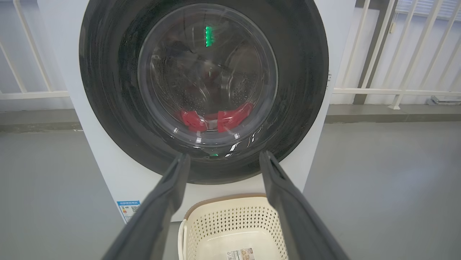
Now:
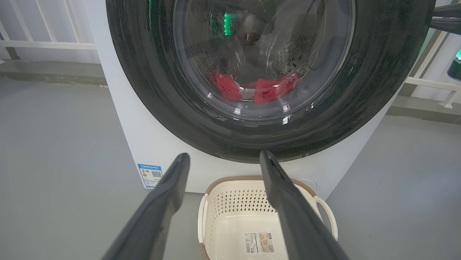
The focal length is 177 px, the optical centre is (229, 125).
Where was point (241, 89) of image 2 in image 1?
[203, 121]
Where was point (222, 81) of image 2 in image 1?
[187, 117]
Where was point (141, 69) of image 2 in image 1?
[112, 114]
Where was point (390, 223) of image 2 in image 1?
[359, 219]
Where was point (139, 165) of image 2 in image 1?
[118, 203]
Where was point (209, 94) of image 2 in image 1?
[175, 129]
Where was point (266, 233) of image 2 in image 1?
[248, 249]
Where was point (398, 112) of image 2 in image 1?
[355, 119]
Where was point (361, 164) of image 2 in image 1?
[328, 170]
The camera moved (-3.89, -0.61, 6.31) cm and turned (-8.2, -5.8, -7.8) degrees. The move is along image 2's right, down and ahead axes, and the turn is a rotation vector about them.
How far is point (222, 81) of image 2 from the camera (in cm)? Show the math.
Same point in image 1: (187, 117)
Lens distortion: small
Corrected for the turn = (187, 117) rotated by (8.2, 5.8, 7.8) degrees = (208, 87)
Parallax in x = 208 - 222 = -14 px
Pixels from centre = 208 - 229 = -21 px
Depth = (focal length · move right - pixels from centre · move ahead) / parallax = (177 · (-3.89) - (-21) · 6.31) / (-14) = (-688.53 - (-132.51)) / (-14) = -556.02 / (-14) = 39.7 cm
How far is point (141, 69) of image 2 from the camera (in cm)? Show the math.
Same point in image 1: (112, 114)
Lens distortion: small
Corrected for the turn = (112, 114) rotated by (8.2, 5.8, 7.8) degrees = (138, 75)
Parallax in y = 75 - 69 = 6 px, too small to triangulate
Estimated depth ≈ 29.1 cm
